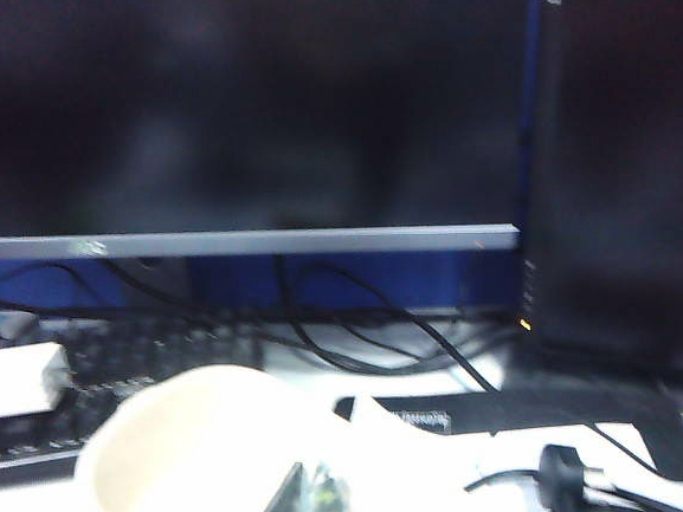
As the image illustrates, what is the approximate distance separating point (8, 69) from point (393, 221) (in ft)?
0.886

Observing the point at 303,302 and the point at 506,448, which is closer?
the point at 506,448

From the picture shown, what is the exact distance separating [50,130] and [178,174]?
0.289 feet

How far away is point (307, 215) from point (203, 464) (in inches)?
7.13

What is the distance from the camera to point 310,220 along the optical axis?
381 mm

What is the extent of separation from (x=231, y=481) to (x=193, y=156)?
8.36 inches

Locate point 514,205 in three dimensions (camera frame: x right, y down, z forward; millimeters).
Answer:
(120, -35, 371)

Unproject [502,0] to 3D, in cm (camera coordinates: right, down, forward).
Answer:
(10.0, -15.9, 33.5)

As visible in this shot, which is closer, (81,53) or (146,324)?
(81,53)

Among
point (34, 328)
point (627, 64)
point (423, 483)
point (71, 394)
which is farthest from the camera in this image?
point (34, 328)

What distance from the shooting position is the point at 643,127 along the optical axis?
33.9cm

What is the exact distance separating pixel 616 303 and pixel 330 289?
10.97 inches

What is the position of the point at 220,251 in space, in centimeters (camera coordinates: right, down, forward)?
(-8.8, -0.3, 39.5)

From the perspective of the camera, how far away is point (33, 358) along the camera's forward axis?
0.378 metres

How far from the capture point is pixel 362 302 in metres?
0.577

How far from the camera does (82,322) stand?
0.568 m

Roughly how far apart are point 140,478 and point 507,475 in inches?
8.51

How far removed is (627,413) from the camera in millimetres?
377

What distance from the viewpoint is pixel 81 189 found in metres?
0.385

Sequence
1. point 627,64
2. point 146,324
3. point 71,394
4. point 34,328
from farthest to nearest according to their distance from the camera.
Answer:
point 34,328 → point 146,324 → point 71,394 → point 627,64

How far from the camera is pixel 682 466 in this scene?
0.331 m

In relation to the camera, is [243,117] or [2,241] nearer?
[243,117]

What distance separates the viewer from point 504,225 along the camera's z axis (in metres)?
0.375
